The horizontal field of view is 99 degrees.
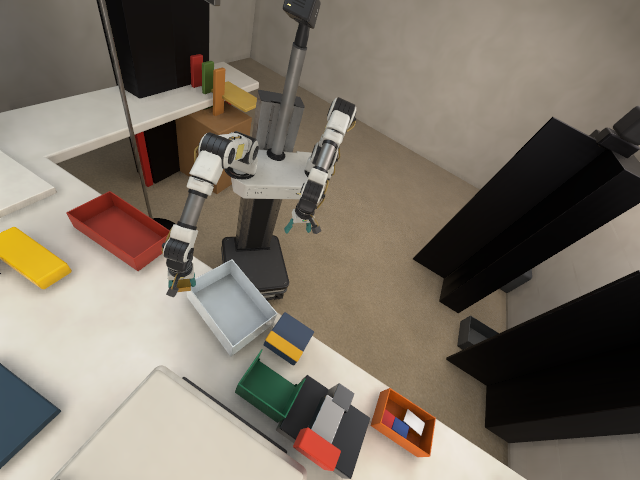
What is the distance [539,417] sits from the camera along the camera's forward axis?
159.2 centimetres

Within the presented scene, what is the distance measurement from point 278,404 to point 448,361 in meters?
1.686

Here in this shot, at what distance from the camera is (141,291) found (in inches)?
41.68

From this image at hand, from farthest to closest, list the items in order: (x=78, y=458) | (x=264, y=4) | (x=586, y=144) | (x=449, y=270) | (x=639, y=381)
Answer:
(x=264, y=4)
(x=449, y=270)
(x=586, y=144)
(x=639, y=381)
(x=78, y=458)

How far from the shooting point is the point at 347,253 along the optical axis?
2.512 meters

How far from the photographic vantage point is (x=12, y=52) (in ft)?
6.970

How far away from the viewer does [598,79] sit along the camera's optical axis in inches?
114.66

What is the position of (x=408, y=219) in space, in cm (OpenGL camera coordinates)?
(100.3, 23.2, -311.4)

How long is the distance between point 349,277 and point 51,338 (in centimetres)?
184.2

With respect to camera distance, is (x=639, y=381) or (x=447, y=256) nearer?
(x=639, y=381)

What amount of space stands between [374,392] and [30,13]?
138.16 inches

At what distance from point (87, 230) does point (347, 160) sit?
288.5cm

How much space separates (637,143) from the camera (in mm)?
1463

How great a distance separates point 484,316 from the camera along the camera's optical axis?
2.554 m

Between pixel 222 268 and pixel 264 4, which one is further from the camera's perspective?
pixel 264 4

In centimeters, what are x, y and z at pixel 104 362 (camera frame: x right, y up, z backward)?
(-69.8, -39.7, -89.1)

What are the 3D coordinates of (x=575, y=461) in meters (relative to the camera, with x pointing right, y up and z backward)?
(1.373, -1.190, -1.477)

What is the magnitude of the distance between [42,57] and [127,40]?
4.931 ft

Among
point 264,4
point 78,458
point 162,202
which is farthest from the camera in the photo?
point 264,4

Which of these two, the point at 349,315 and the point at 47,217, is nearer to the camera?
the point at 47,217

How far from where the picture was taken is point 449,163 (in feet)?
13.418

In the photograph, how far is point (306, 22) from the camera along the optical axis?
2.738ft

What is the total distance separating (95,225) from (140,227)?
6.41 inches
